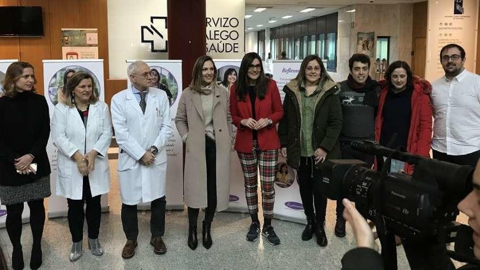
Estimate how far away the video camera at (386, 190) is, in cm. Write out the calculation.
Edge pixels: (321, 172), (456, 206)
True span ≈ 35.2 cm
Apparent span = √((456 - 321)² + (206 - 172)²) = 139 px
Focal length ≈ 420 px
Distance from the camera = focal length · true span / apparent span = 420 · 35.2 / 139 = 106.4 cm
